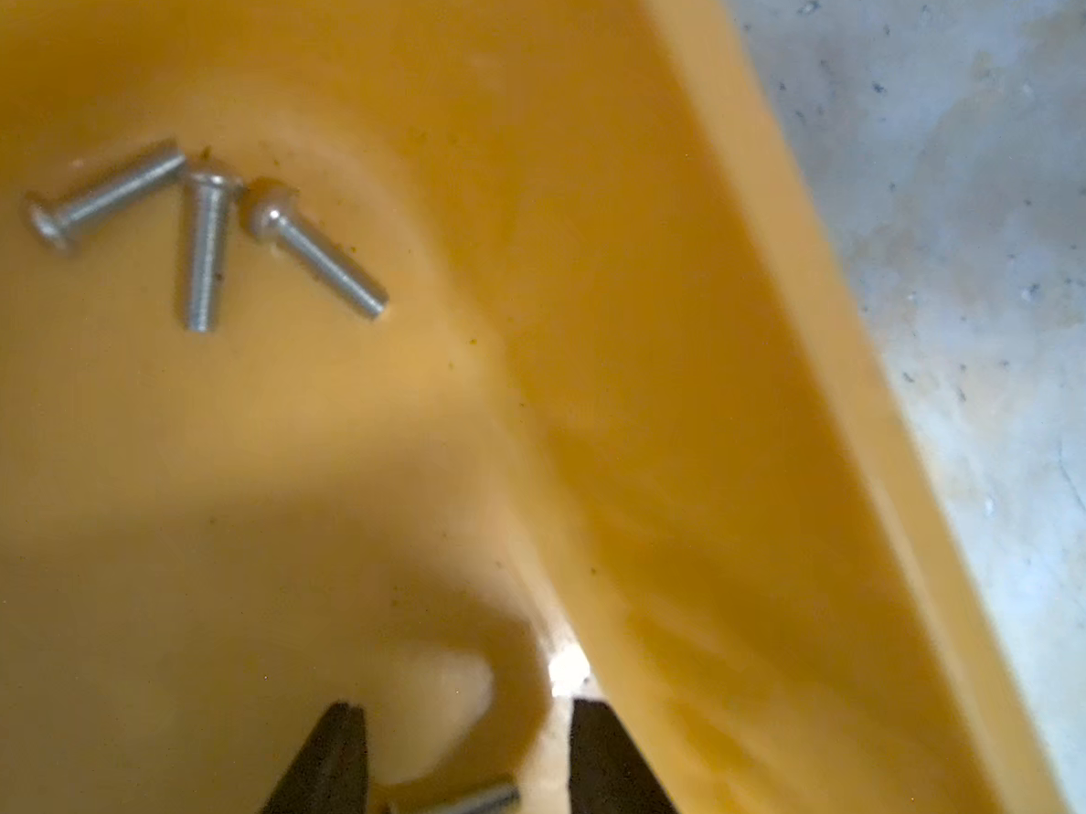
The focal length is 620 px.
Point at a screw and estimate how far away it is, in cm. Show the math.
Location: (271, 218)
Endpoints: (252, 197), (387, 295)
Apparent size = √((387 − 252)² + (295 − 197)²) = 167 px
True size ≈ 2.5 cm
Depth = focal length × true size / apparent size = 620 × 2.5 / 167 = 9.3 cm
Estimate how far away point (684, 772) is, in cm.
10.4
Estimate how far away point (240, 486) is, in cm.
9.7
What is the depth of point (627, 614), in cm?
10.2
